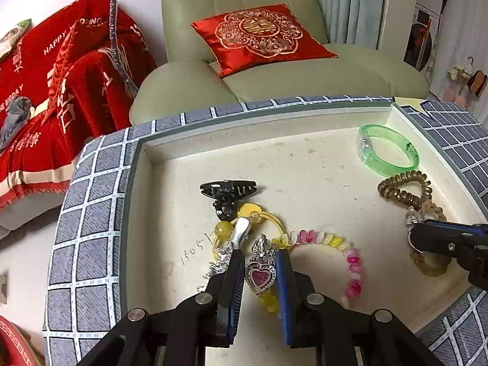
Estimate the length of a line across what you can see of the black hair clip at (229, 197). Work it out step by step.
Real span ≈ 2.9 cm
Edge pixels: (227, 180), (233, 219)
Apparent span = sqrt((233 - 227)^2 + (219 - 180)^2) = 39 px
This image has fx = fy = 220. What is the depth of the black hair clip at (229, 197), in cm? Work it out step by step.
Distance from the camera = focal length * real span / apparent span = 220 * 2.9 / 39 = 16.4 cm
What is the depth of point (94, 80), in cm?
42.7
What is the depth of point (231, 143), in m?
0.211
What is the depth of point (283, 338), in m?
0.112
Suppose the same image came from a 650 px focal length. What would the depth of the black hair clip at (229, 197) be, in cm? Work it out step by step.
Distance from the camera = focal length * real span / apparent span = 650 * 2.9 / 39 = 48.3 cm
